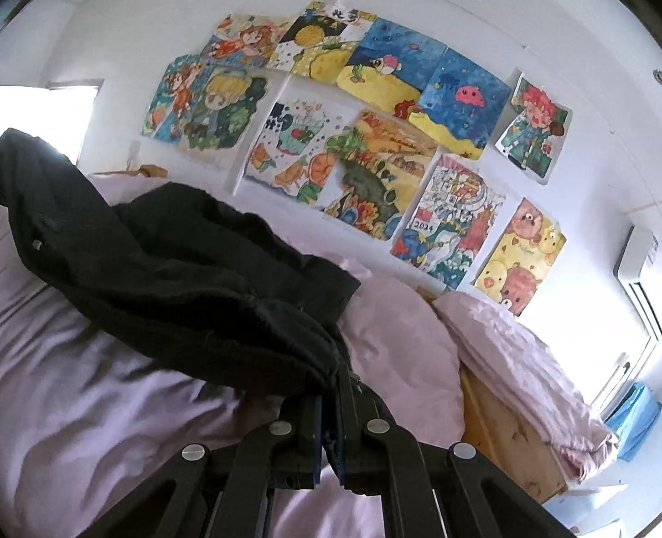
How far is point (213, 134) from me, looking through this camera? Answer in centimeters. 82.1 centimeters
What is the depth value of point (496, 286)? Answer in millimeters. 849 millimeters
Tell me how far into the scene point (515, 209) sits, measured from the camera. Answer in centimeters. 77.2 centimeters
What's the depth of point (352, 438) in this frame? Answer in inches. 2.6 inches
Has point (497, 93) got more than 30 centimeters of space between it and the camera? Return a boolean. true
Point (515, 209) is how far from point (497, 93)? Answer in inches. 15.8 inches
